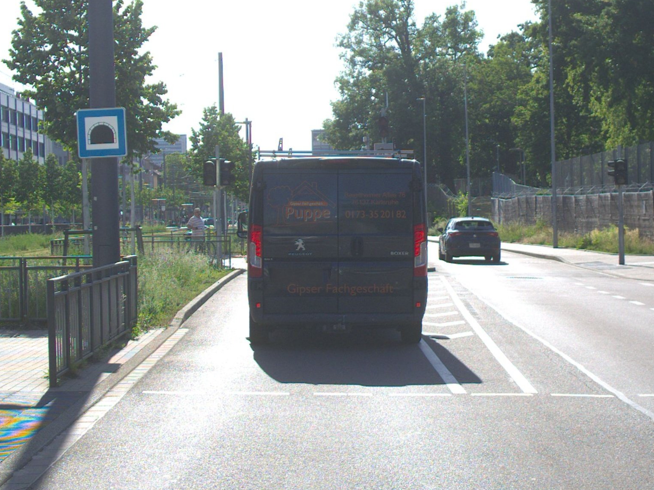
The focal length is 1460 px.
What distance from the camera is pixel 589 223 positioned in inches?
2483

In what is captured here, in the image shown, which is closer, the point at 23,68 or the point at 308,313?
the point at 308,313

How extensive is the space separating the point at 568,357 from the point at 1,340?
6923 millimetres

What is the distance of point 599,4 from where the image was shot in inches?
2799

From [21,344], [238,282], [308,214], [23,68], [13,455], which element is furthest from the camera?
[238,282]

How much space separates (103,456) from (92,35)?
778 inches

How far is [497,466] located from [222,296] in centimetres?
1769

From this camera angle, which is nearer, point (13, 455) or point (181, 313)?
point (13, 455)

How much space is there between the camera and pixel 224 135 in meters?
57.1

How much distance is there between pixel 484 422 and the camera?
11075 millimetres

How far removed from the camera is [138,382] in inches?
527

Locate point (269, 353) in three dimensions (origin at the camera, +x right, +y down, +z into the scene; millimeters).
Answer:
(-636, 1183, 16122)

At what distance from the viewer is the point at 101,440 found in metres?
10.0

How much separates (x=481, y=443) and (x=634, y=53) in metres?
56.8

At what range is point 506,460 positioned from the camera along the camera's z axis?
9324mm

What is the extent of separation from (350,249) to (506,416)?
4.76m

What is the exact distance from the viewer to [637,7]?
2578 inches

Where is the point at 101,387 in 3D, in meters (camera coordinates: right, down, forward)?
(-1.97, 1.25, 12.84)

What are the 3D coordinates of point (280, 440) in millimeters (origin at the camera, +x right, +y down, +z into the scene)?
(-320, 1348, 10152)

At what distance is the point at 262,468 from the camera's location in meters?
9.11

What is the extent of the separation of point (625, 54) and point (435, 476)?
5810 cm

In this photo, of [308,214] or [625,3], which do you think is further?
[625,3]

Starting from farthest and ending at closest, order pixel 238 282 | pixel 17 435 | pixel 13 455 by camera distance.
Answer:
pixel 238 282, pixel 17 435, pixel 13 455
